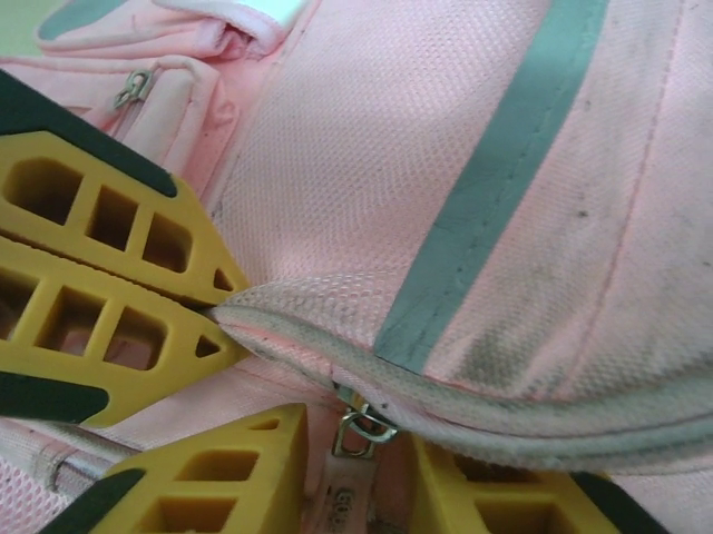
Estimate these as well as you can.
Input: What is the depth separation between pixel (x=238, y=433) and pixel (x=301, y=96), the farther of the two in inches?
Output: About 2.4 inches.
